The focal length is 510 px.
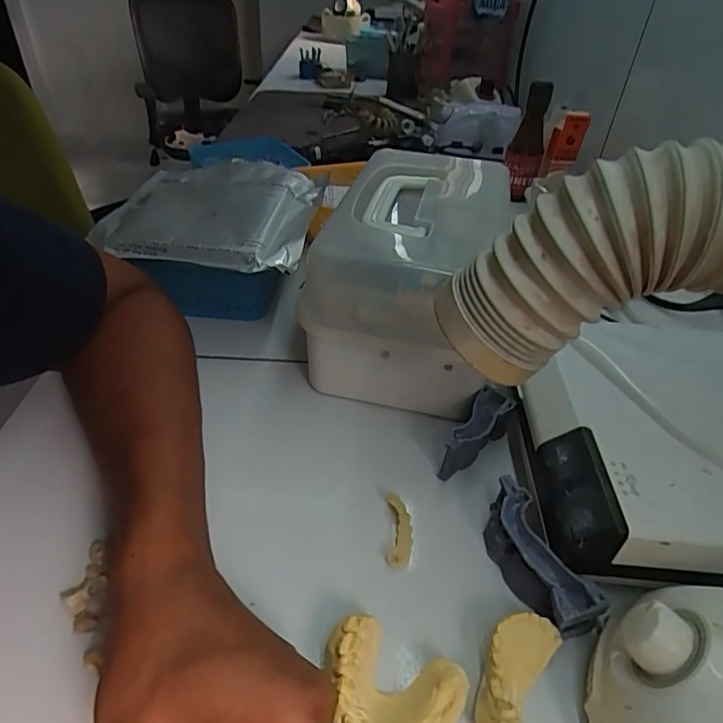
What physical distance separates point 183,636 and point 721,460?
30.4 cm

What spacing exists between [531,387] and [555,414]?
3.2 centimetres

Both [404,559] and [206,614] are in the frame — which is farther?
[404,559]

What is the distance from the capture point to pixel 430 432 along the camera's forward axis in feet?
1.290

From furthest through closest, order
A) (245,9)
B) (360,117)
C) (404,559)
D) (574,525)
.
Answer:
(245,9), (360,117), (404,559), (574,525)

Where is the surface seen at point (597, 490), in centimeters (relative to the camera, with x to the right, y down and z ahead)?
(13.1, 7.1, 28.3)

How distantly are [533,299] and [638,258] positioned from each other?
41 mm

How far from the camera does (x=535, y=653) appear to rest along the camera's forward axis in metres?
0.262

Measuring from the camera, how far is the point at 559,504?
296mm

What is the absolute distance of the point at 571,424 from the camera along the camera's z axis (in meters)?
0.317

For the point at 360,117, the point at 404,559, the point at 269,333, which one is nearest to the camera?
the point at 404,559

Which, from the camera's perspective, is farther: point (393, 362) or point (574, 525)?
point (393, 362)

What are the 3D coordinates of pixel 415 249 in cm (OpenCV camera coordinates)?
(3.9, -8.1, 36.8)

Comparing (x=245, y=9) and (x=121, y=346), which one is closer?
(x=121, y=346)

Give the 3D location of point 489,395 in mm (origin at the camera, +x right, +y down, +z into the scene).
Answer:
(96, 26, 382)

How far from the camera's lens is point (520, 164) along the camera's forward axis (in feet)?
2.190

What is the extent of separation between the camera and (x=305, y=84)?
974 millimetres

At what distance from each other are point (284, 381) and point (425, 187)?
210 mm

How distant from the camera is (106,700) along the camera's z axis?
19.3cm

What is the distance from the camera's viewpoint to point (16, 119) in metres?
0.658

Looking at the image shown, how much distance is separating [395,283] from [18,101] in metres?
0.612

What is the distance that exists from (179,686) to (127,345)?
8.33 inches

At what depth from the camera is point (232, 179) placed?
501mm
